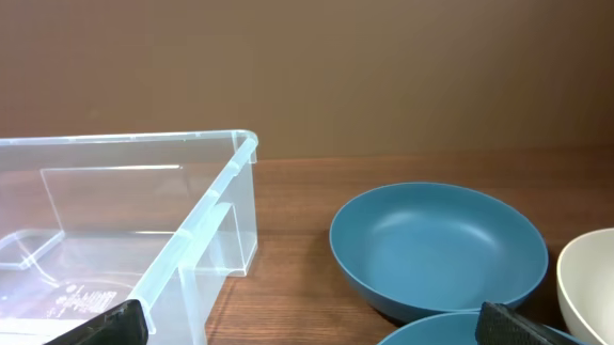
Which is nearer the gripper: the blue bowl near [441, 251], or the container near [117, 220]? -> The blue bowl.
